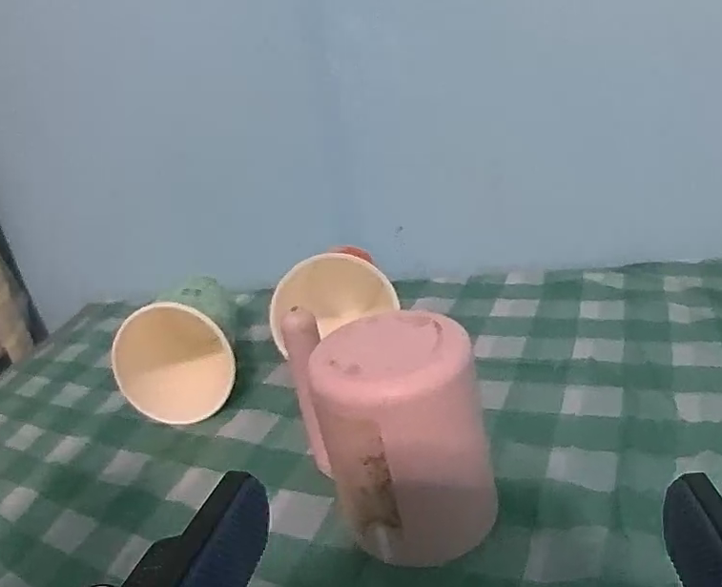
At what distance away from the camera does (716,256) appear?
0.448 metres

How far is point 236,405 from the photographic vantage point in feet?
1.314

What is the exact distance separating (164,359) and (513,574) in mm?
297

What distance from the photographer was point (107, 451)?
0.378 meters

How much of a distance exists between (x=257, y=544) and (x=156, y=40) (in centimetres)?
55.3

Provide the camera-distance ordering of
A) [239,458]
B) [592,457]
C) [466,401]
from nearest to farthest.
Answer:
[466,401] → [592,457] → [239,458]

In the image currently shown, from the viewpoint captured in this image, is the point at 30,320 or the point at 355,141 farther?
the point at 30,320

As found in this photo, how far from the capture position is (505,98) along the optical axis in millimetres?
458

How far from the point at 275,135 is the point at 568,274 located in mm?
296

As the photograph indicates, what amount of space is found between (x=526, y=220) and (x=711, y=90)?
0.648 feet

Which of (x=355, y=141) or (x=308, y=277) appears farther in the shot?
(x=355, y=141)

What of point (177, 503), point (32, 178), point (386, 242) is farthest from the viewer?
point (32, 178)

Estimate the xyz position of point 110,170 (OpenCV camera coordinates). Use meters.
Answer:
(-0.285, -0.138, 0.611)

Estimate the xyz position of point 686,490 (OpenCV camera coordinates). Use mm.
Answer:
(58, 36, 91)

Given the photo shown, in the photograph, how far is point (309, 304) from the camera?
417mm

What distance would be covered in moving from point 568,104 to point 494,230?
0.130 metres

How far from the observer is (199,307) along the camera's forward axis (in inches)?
15.69

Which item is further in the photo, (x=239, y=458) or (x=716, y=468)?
(x=239, y=458)

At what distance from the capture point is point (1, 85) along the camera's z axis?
615 mm

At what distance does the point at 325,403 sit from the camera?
221 millimetres

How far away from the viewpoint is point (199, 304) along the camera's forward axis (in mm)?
402

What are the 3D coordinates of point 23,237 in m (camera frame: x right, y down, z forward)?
(-0.462, -0.081, 0.703)

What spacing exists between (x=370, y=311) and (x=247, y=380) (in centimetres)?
10.6
